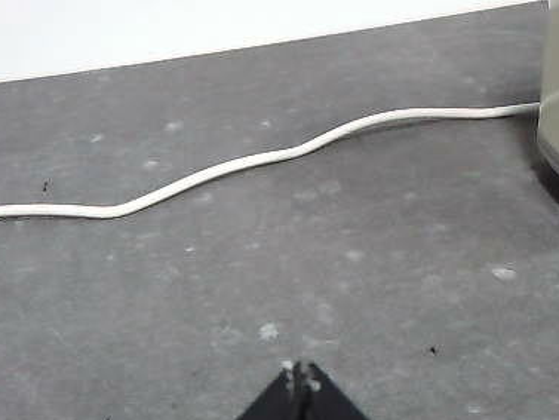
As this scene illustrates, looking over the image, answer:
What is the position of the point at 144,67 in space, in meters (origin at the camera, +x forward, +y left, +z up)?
(0.710, 0.139, 0.146)

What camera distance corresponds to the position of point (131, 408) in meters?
0.291

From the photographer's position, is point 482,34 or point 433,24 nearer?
point 482,34

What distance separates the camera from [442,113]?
511mm

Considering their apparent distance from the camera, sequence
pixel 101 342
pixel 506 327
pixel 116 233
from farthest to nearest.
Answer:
pixel 116 233, pixel 101 342, pixel 506 327

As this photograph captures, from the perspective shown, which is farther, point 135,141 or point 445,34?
point 445,34

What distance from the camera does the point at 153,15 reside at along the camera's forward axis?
2.314 feet

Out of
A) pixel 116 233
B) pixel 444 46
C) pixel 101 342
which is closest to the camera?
pixel 101 342

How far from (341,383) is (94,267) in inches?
6.88

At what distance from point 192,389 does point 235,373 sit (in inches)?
0.80

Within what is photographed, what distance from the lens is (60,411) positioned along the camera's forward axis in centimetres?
29.5

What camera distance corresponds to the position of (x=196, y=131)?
548mm

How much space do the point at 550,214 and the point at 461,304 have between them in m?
0.099

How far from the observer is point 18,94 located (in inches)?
26.89

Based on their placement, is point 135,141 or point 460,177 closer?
point 460,177

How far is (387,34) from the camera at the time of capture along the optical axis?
715 millimetres

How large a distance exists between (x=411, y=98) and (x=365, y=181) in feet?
0.476

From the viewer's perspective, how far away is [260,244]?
0.392 m

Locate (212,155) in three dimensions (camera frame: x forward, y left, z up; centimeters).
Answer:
(50.7, 5.0, 4.1)

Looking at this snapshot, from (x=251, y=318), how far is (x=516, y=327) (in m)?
0.127

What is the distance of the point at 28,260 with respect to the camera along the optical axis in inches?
16.08

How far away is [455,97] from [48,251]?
1.099 feet

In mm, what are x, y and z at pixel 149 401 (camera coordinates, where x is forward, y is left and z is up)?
(293, 57, -84)
